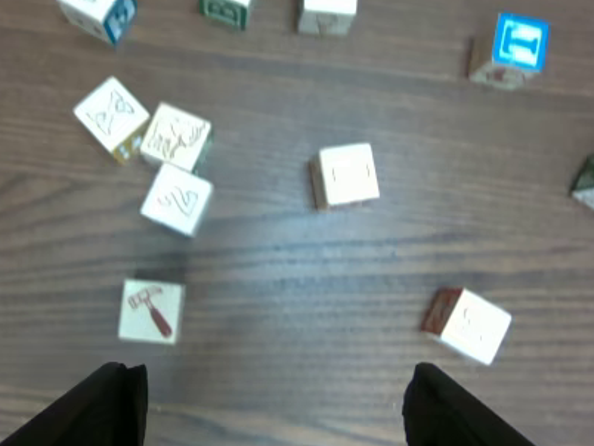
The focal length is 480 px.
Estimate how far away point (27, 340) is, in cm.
27.2
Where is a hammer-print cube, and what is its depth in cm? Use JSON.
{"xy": [149, 310], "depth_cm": 24.9}
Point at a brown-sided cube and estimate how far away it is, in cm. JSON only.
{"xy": [467, 322], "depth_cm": 25.7}
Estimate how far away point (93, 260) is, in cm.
27.9
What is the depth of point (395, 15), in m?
0.31
